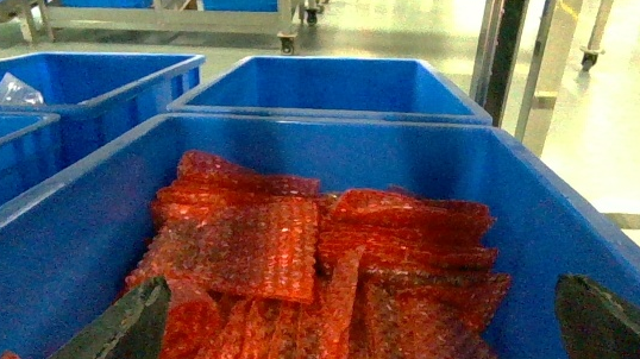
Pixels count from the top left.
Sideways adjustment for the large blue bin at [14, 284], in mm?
left by 176 millimeters
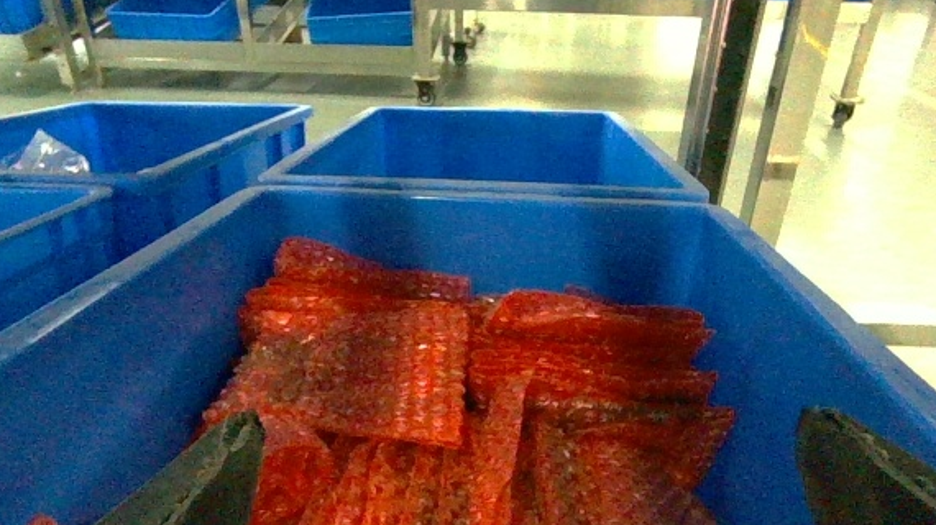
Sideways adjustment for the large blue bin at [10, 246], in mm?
left by 287 millimeters
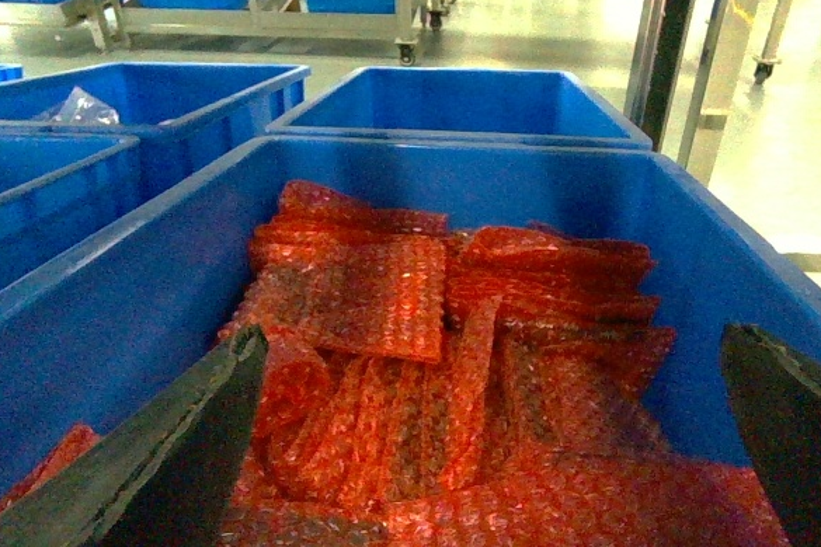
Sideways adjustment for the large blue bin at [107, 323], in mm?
left by 173 millimeters
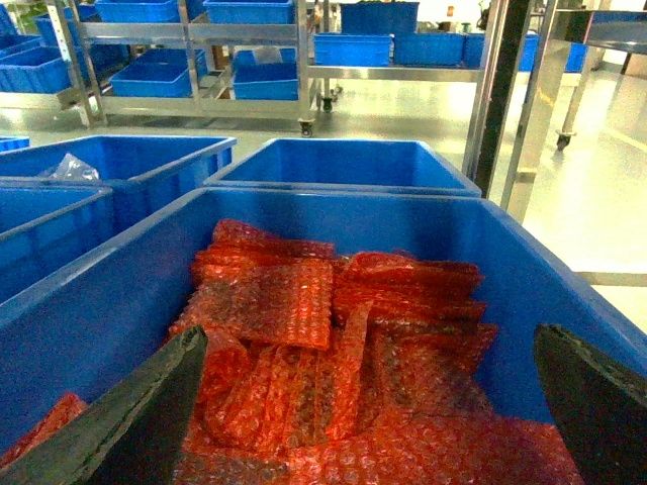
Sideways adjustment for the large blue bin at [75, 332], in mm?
left by 175 millimeters
